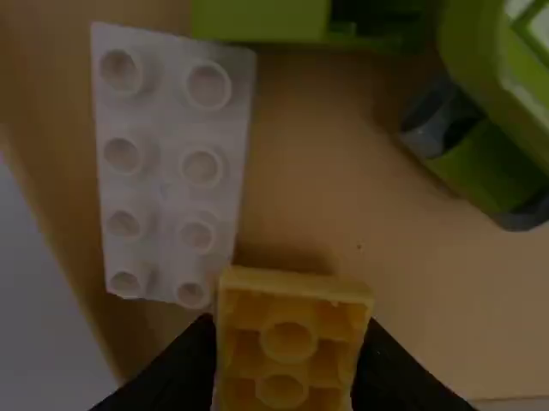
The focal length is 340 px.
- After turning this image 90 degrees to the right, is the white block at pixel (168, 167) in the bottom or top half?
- top
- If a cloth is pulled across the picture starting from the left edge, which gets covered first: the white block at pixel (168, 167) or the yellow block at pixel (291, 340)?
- the white block
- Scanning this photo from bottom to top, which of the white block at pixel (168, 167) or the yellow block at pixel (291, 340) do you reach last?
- the white block
